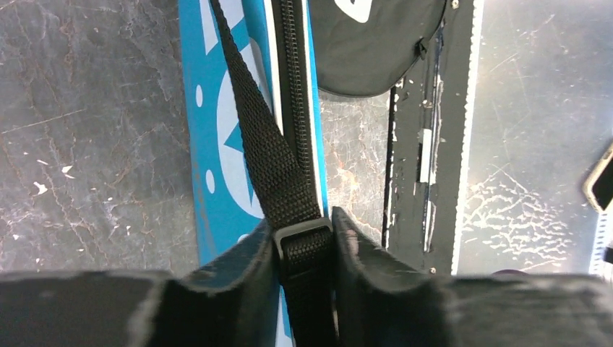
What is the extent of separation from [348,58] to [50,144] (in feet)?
0.931

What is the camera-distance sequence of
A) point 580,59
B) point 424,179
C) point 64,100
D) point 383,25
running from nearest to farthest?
point 64,100
point 383,25
point 424,179
point 580,59

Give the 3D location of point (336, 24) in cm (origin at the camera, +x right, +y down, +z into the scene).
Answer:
(2.5, -14.9, 31.0)

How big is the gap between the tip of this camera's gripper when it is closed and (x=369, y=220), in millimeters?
260

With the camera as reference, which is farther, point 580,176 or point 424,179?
point 580,176

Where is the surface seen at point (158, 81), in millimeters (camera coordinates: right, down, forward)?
(-141, -86, 286)

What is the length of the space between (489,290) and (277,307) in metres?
0.087

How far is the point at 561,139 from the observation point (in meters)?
0.501

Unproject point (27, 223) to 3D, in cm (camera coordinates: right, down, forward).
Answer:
(-24.5, 4.2, 26.7)

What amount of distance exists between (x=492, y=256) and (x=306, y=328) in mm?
486

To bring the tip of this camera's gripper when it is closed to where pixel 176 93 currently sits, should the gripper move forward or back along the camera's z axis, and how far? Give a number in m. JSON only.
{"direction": "forward", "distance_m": 0.144}

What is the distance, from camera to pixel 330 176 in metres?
0.365

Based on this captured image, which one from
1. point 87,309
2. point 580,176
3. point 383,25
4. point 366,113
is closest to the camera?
point 87,309

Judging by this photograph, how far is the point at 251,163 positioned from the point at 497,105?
1.460 ft

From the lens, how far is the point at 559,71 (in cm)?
47.4

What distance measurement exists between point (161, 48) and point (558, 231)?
65.5cm

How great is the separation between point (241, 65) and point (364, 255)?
8.2 cm

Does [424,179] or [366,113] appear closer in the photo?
[366,113]

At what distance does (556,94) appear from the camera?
47.9 centimetres

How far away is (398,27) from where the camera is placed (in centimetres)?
33.2

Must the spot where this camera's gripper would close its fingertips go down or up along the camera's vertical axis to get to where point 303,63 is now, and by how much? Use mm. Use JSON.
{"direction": "up", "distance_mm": 59}

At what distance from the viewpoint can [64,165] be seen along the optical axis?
10.65 inches

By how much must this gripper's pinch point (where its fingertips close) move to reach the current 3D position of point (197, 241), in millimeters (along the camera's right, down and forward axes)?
(-113, 48, 165)

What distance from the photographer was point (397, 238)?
41.5 centimetres

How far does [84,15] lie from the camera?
259mm

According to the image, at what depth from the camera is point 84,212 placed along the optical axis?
0.282 metres

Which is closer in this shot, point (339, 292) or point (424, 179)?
point (339, 292)
